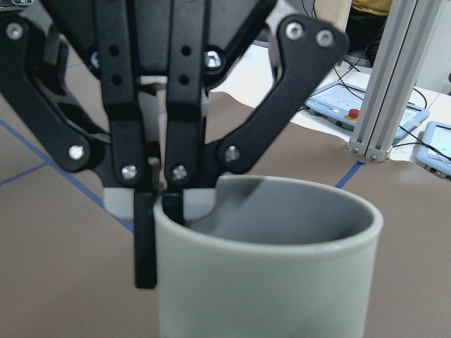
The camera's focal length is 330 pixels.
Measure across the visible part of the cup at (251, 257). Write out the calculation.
True size ≈ 7.7 cm
Endpoints: (157, 257), (374, 257)
Size in pixels = 374 − 157 = 217 px
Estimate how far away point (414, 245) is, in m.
0.423
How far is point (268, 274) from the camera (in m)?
0.098
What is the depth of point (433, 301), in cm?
36.0
